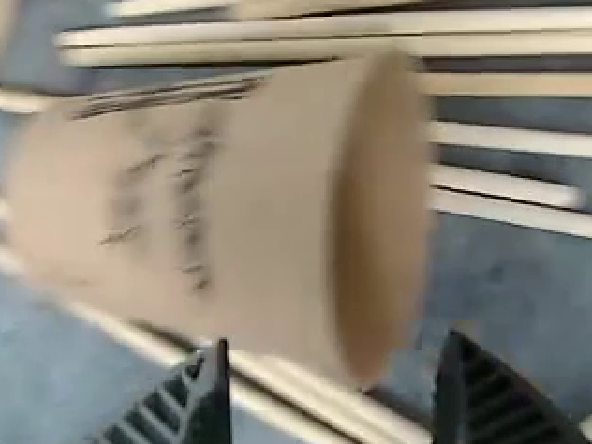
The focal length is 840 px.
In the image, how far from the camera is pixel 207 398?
11.6 cm

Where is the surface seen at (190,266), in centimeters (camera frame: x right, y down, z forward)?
(-2.2, 0.9, 17.4)

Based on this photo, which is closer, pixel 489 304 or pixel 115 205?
pixel 115 205

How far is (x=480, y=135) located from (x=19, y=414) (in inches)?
6.35

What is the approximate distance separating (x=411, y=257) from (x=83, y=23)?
0.125m

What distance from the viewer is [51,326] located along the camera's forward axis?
258 mm

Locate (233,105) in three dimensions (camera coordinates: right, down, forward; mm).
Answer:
(-13, -24, 178)

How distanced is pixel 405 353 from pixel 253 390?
0.045 metres

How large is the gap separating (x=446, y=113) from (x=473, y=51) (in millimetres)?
19

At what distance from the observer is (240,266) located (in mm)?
167

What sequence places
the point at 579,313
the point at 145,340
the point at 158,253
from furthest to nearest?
the point at 145,340 → the point at 579,313 → the point at 158,253

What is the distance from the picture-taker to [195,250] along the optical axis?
172 millimetres

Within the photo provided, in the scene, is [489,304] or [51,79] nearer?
[489,304]

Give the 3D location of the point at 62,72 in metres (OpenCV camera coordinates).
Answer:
(-0.070, -0.045, 0.256)

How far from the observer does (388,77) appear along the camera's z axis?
7.56 inches

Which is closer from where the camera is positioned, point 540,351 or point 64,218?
point 64,218

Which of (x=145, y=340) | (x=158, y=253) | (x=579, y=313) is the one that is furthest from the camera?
(x=145, y=340)

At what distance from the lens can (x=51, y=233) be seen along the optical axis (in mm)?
196

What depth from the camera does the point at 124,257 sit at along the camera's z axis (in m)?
0.184

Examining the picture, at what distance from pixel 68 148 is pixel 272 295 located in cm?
6.4

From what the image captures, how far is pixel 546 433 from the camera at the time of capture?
105 millimetres

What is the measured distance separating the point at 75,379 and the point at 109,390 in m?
0.011

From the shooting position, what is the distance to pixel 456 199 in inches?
8.83
